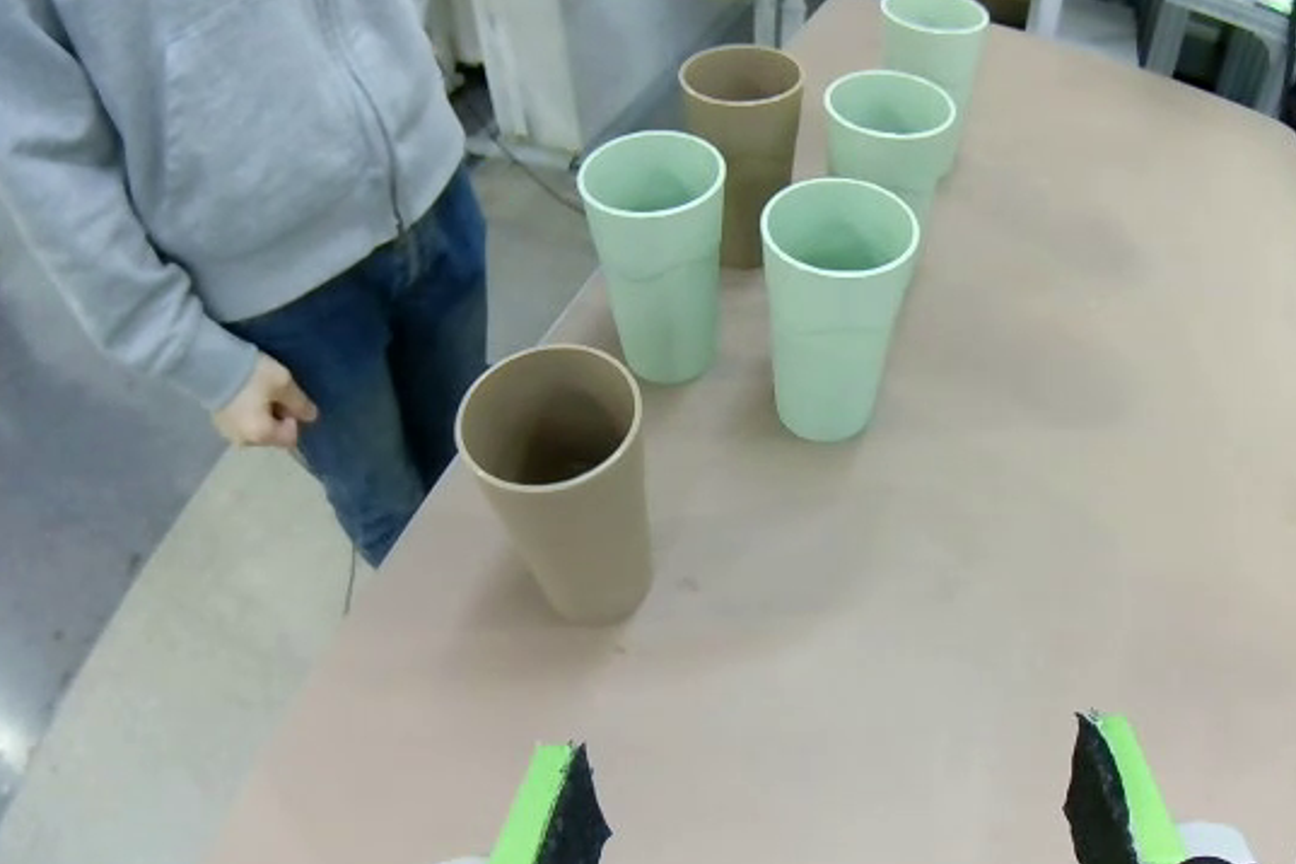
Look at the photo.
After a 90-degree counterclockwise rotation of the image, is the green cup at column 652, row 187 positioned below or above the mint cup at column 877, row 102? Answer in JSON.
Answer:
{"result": "below"}
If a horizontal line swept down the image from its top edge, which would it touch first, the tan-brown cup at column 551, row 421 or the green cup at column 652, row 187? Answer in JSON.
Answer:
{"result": "the green cup"}
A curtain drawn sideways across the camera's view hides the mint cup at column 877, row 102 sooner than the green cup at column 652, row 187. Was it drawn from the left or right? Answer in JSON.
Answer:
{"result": "right"}
